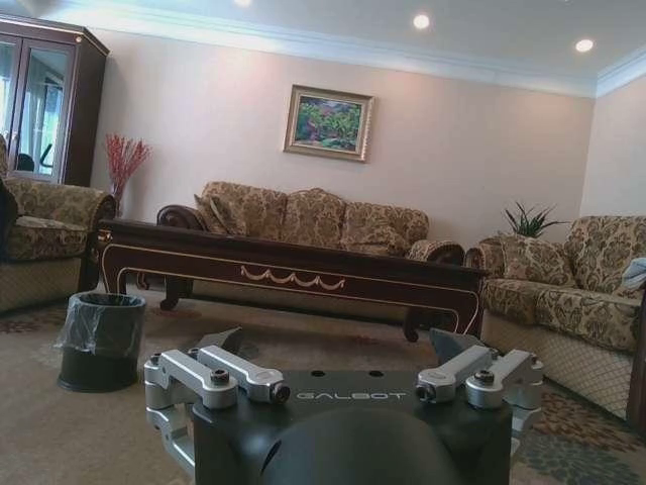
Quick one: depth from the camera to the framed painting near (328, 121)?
Approximately 378.2 centimeters.
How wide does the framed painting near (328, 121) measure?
Close to 77.2 centimeters.
